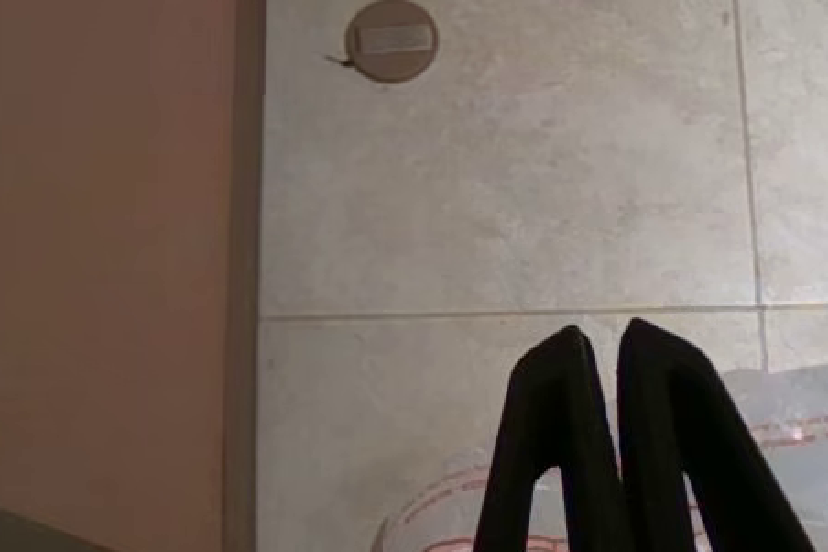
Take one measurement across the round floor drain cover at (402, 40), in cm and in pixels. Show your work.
Actual size ≈ 5.6 cm
Edges: (347, 40), (436, 40)
Size in pixels = 436 − 347 = 89 px
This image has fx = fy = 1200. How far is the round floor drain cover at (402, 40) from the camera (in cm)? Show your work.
Depth = focal length × actual size ÷ size in pixels = 1200 × 5.6 ÷ 89 = 75.5 cm
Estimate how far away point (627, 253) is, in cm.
71.1
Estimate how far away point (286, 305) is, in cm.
69.8
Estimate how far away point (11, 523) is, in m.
0.33
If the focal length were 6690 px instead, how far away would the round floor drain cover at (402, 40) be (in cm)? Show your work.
Depth = focal length × actual size ÷ size in pixels = 6690 × 5.6 ÷ 89 = 420.9 cm
